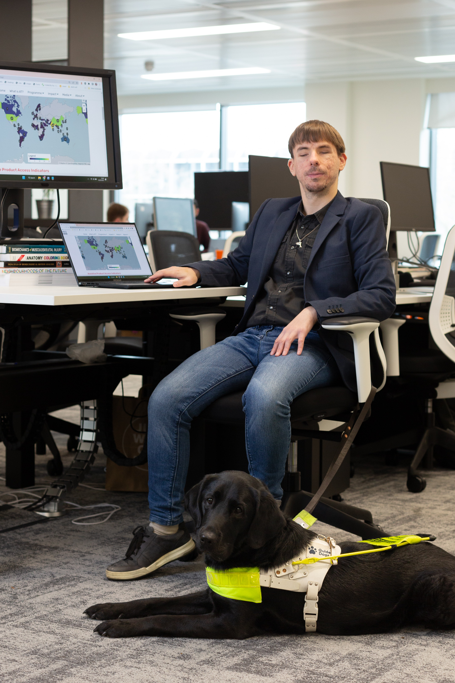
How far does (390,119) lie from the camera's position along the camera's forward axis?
12.2m

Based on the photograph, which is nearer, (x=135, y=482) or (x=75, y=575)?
(x=75, y=575)

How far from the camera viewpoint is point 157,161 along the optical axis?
14346 millimetres

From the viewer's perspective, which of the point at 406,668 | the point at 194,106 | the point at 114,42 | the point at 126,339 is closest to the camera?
the point at 406,668

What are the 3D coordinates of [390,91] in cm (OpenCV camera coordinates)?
(205, -314, 1212)

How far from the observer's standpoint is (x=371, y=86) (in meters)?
12.2

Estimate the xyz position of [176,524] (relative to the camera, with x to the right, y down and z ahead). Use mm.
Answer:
(-140, 507, 2686)

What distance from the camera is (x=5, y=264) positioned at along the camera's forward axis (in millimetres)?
2693

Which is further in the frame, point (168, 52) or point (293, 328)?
point (168, 52)

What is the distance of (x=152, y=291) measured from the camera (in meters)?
2.61

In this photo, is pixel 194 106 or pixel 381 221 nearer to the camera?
pixel 381 221

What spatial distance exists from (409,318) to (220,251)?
1862mm

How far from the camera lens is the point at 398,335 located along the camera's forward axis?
467 centimetres

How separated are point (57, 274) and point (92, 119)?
57 centimetres

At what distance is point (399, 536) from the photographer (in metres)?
2.41

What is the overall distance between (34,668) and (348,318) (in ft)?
4.00

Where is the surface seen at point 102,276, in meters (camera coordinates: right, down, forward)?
(-0.35, -0.18, 2.71)

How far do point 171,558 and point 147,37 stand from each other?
751cm

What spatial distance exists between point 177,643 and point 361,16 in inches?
272

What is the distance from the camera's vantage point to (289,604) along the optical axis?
7.13ft

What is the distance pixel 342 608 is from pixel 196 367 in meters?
0.82

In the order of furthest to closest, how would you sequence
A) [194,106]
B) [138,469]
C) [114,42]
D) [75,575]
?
[194,106] → [114,42] → [138,469] → [75,575]

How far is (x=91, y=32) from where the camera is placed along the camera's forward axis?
6.79 m
